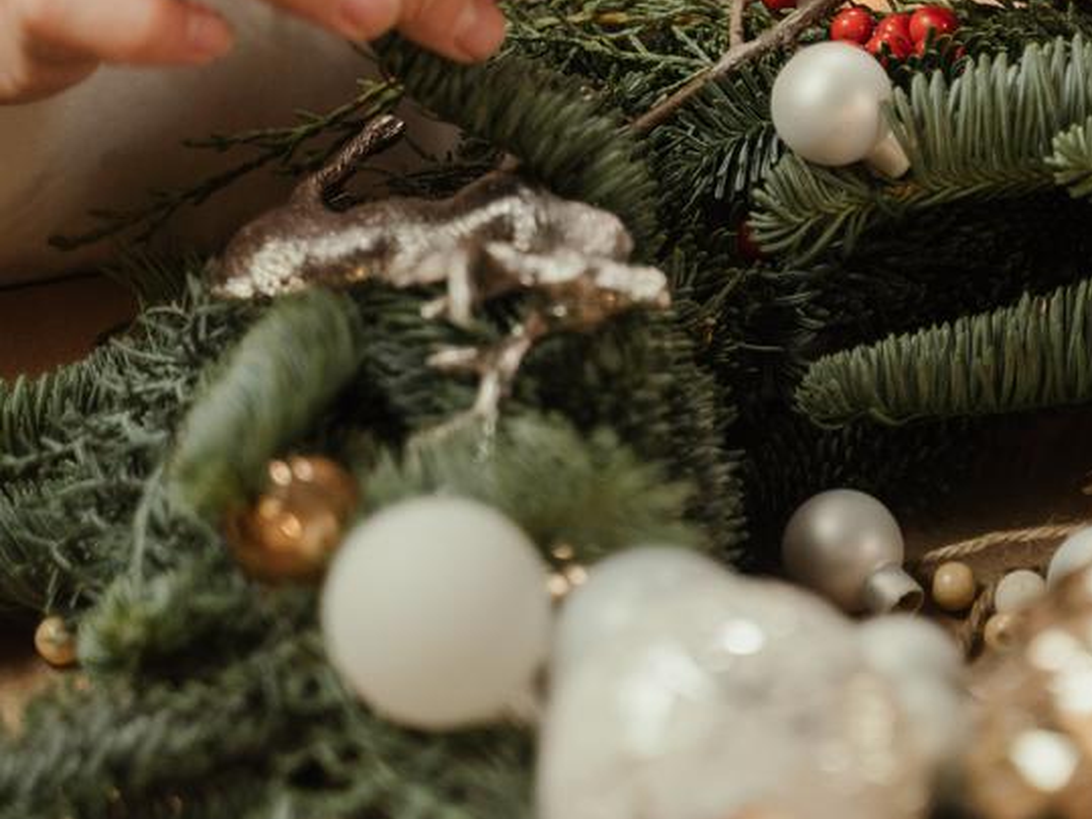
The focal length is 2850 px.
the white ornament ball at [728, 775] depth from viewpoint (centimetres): 43.5
